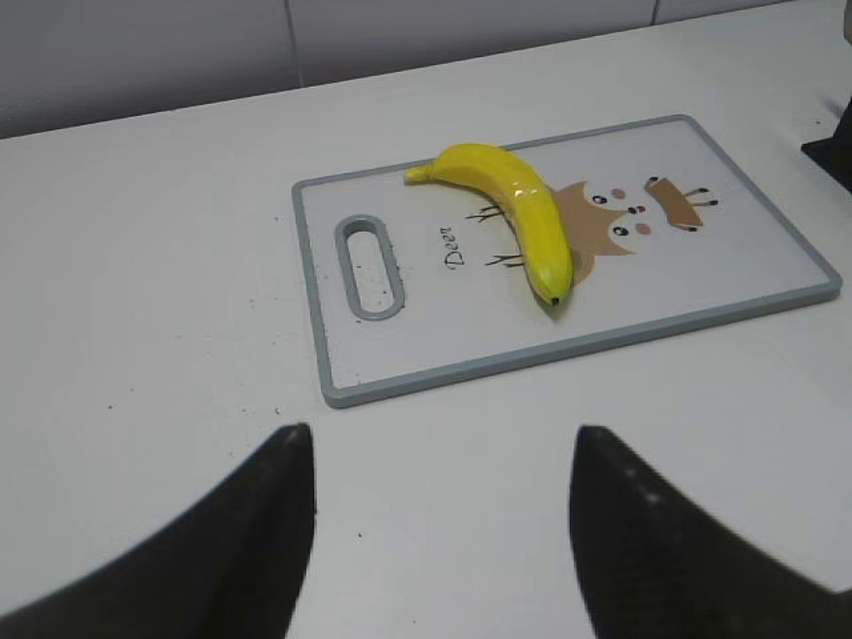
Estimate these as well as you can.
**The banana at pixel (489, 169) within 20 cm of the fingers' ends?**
no

